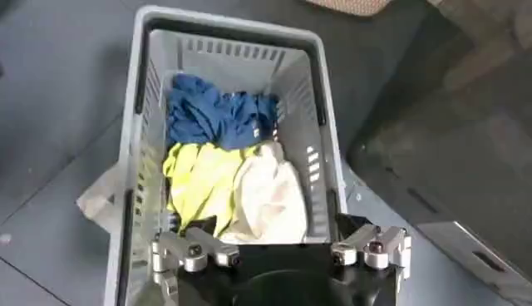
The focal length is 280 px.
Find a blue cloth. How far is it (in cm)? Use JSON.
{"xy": [212, 112], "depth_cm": 53.5}
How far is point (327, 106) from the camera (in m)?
0.431
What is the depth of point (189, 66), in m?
0.530
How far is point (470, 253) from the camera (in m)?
0.625
